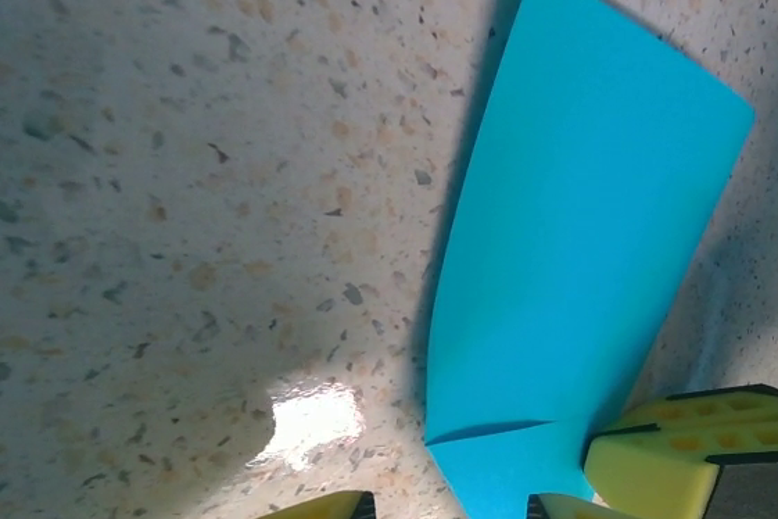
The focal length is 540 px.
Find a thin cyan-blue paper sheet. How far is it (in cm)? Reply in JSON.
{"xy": [608, 145], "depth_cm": 13.6}
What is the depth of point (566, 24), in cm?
11.6
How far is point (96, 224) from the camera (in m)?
0.074
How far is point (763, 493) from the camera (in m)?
0.141
